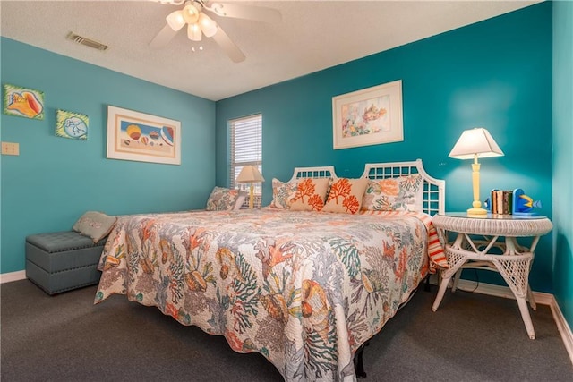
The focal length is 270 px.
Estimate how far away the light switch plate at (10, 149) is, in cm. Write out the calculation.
Opposite edges: (1, 148), (19, 148)
Real span: about 18.2 cm
Span in the image = 19 - 1 = 18 px
Distance from the camera = focal length * real span / span in the image = 270 * 18.2 / 18 = 273.0 cm
